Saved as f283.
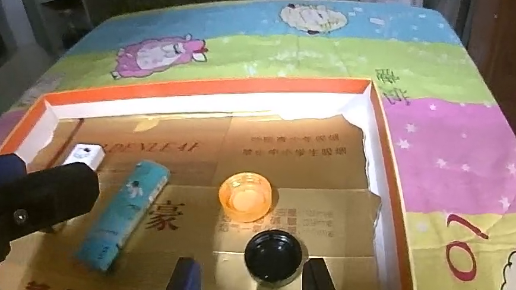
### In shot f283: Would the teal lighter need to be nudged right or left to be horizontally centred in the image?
Right

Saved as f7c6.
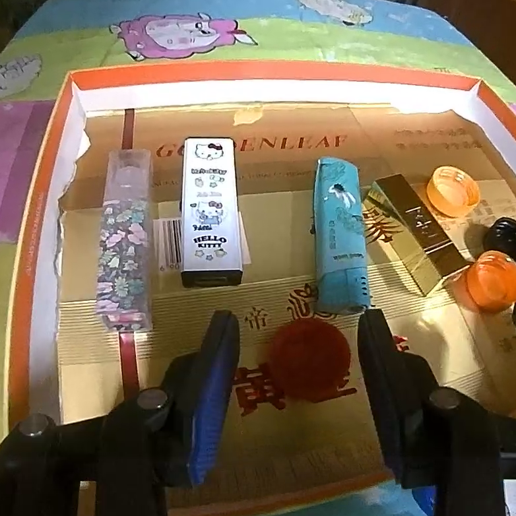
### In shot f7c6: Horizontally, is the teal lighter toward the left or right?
Right

